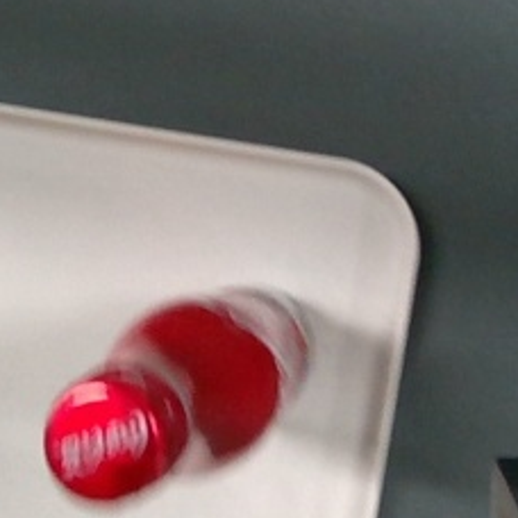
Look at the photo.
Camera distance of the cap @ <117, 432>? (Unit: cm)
It's 19.2 centimeters away.
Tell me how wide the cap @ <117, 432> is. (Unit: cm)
roughly 3.1 centimeters
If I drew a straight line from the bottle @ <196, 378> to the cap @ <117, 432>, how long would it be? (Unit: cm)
Estimated: 4.3 centimeters.
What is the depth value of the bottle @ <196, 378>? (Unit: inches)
9.2 inches.
